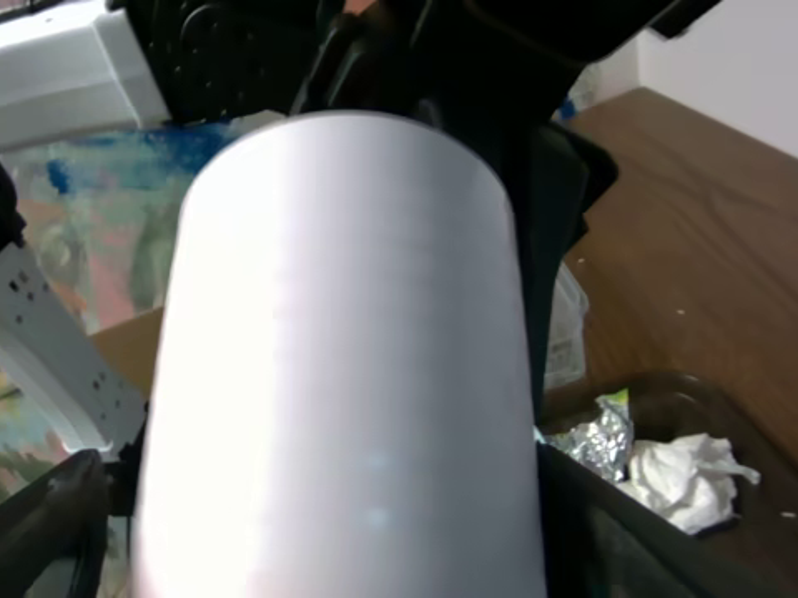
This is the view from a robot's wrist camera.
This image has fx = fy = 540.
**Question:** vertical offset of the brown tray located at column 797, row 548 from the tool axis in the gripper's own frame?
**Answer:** 22.6 centimetres down

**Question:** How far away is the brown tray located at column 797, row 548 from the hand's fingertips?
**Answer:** approx. 42.5 centimetres

